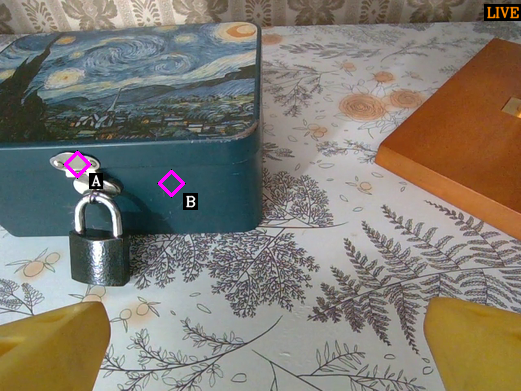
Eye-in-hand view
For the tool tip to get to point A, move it 9 cm to the left, 2 cm up and 7 cm forward.
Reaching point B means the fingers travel 5 cm to the left, 1 cm up and 8 cm forward.
